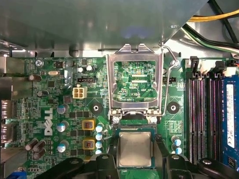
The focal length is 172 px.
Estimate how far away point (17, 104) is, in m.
0.17
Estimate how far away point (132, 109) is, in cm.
16.1
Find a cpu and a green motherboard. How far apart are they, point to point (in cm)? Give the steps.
Cpu: pixel (135, 149), depth ≈ 15.7 cm
Green motherboard: pixel (57, 84), depth ≈ 16.8 cm
Difference in the image plane ≈ 9.6 cm
Depth difference = 16.8 - 15.7 = 1.1 cm
Distance = √(difference in the image plane² + depth difference²) = √(9.6² + 1.1²) = 9.7 cm
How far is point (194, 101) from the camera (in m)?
0.17
